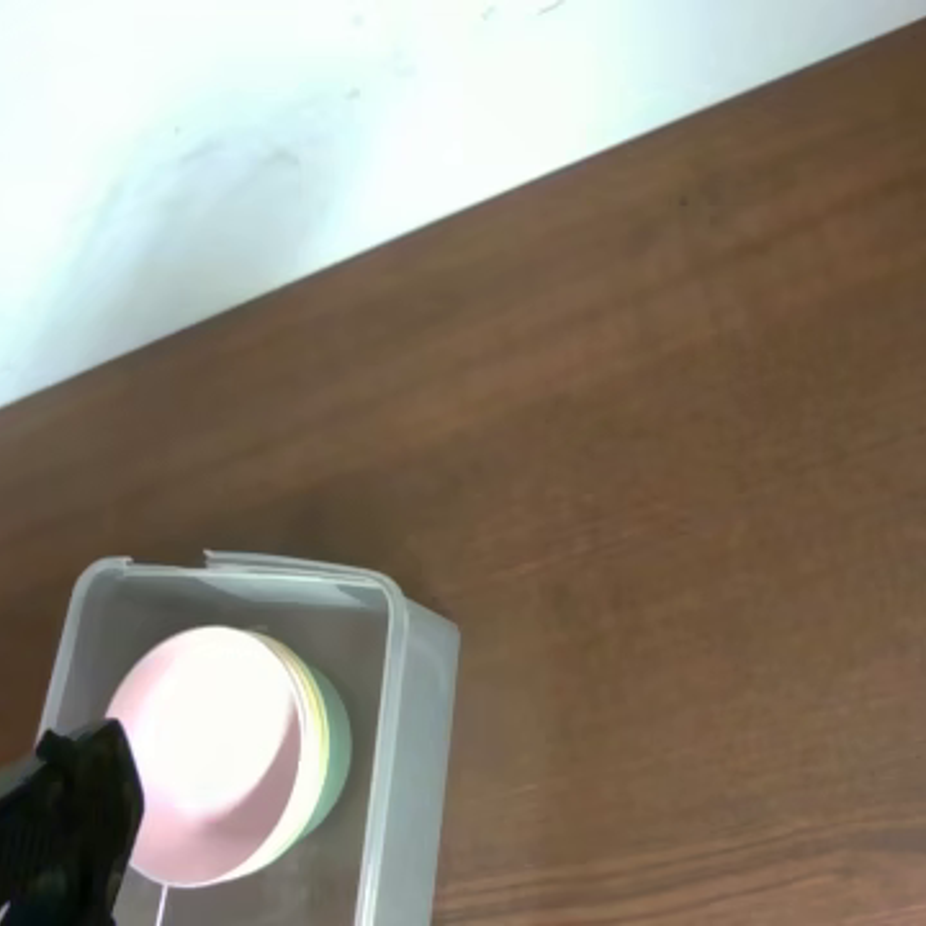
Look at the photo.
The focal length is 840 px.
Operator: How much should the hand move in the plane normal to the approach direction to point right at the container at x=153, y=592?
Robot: Left 8.1 in, down 6.9 in
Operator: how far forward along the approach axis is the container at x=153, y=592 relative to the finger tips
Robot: About 11.7 in
